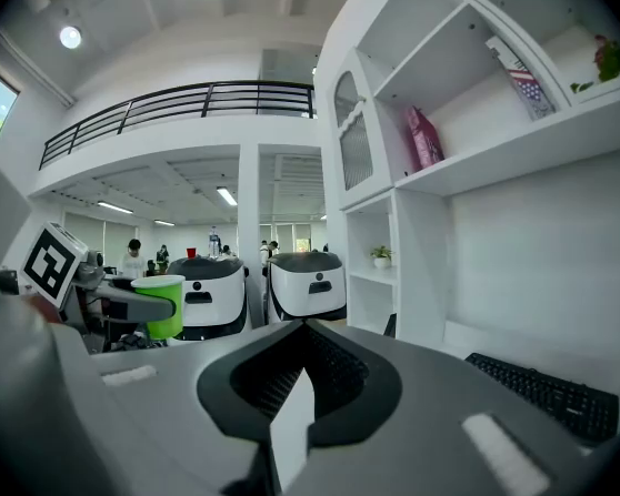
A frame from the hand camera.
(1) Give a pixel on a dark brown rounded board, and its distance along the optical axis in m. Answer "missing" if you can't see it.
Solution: missing
